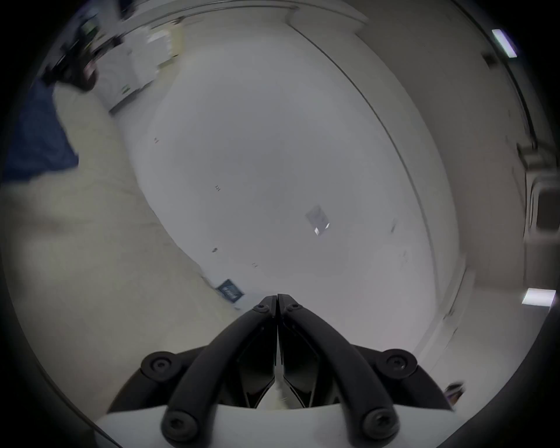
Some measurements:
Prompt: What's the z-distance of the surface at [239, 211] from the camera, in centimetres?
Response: ~116.2 centimetres.

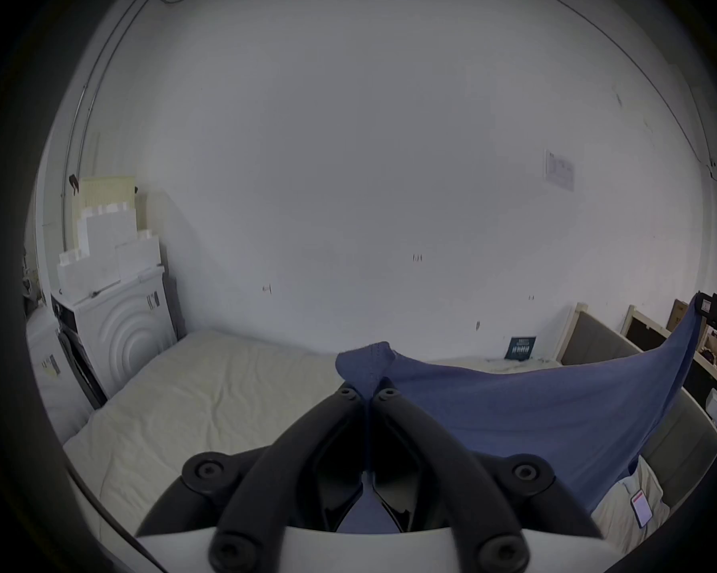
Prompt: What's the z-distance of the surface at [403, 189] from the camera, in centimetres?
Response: ~79.8 centimetres.

